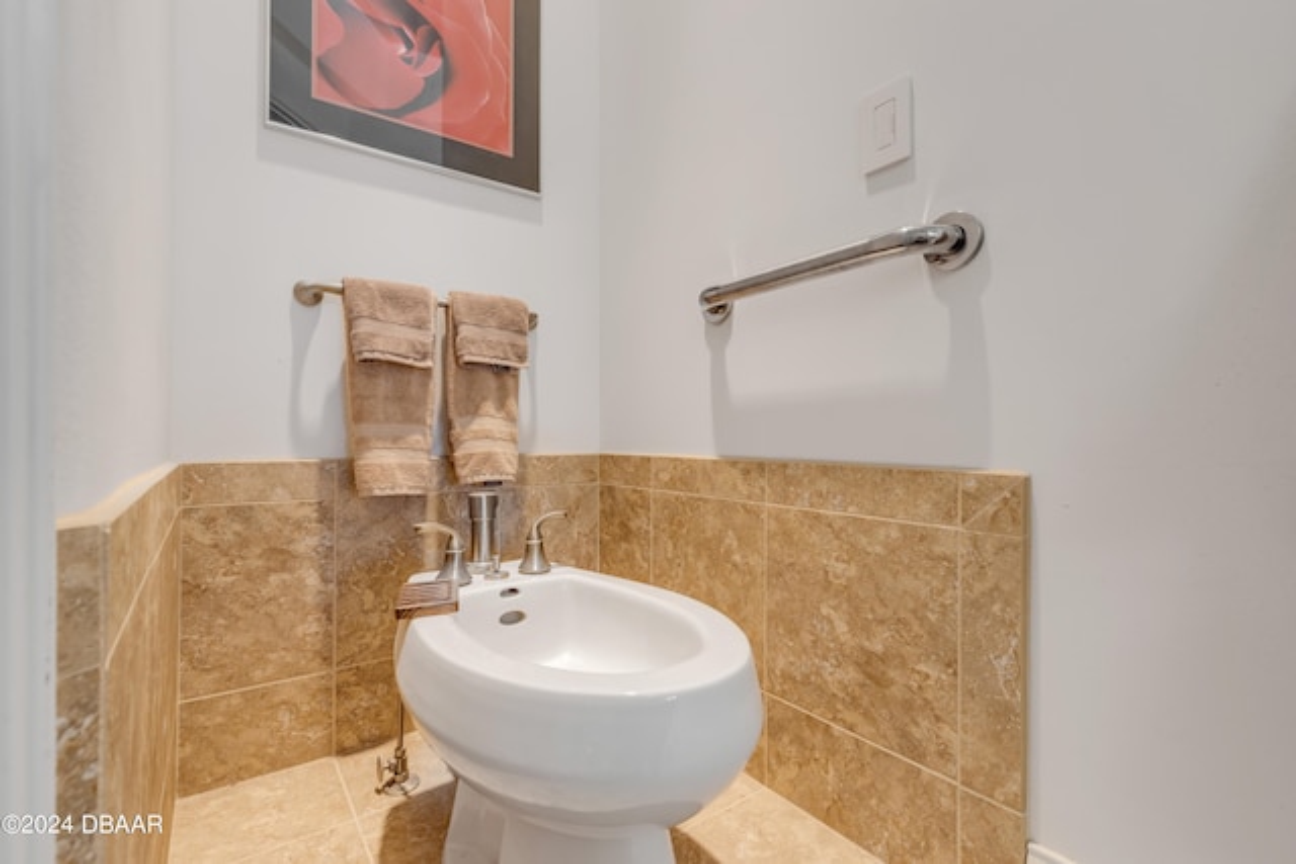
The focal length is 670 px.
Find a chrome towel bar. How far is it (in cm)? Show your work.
Location: (894, 243)
Edge pixels: (697, 300), (983, 229)
Size in pixels = √((983 - 697)² + (300 - 229)²) = 295 px
Real size ≈ 36.7 cm
Distance = focal length · real size / size in pixels = 670 · 36.7 / 295 = 83.4 cm
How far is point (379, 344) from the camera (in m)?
1.092
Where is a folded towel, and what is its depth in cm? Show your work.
Location: (389, 387)
Edge pixels: (385, 284), (393, 494)
Size in pixels = √((393 - 385)² + (494 - 284)²) = 210 px
Real size ≈ 34.8 cm
Distance = focal length · real size / size in pixels = 670 · 34.8 / 210 = 111.0 cm
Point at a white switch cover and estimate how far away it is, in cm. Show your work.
Location: (887, 126)
Edge pixels: (871, 173), (898, 79)
Size in pixels = √((898 - 871)² + (173 - 79)²) = 98 px
Real size ≈ 13.1 cm
Distance = focal length · real size / size in pixels = 670 · 13.1 / 98 = 89.6 cm
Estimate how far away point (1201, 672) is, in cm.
66.8
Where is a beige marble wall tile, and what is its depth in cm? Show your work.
Location: (993, 666)
Edge pixels: (991, 535), (999, 802)
Size in pixels = √((999 - 991)² + (802 - 535)²) = 267 px
Real size ≈ 31.6 cm
Distance = focal length · real size / size in pixels = 670 · 31.6 / 267 = 79.3 cm
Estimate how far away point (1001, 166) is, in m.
0.809
